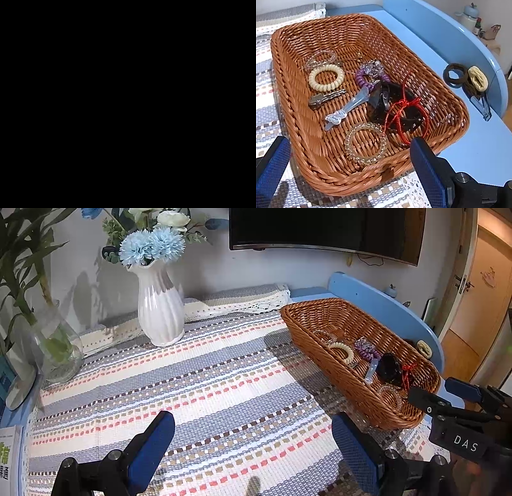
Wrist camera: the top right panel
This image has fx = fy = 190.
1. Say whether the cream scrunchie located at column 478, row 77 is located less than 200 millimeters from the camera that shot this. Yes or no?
No
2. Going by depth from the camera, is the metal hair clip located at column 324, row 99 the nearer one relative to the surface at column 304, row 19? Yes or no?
Yes
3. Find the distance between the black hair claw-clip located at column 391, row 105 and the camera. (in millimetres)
221 millimeters
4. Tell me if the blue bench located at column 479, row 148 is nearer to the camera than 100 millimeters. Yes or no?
No
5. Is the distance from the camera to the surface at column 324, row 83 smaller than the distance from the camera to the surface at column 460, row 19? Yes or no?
Yes
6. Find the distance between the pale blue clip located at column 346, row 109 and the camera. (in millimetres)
238 millimeters
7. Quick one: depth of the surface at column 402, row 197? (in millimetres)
202 millimeters
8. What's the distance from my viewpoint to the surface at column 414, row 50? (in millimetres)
398 millimeters
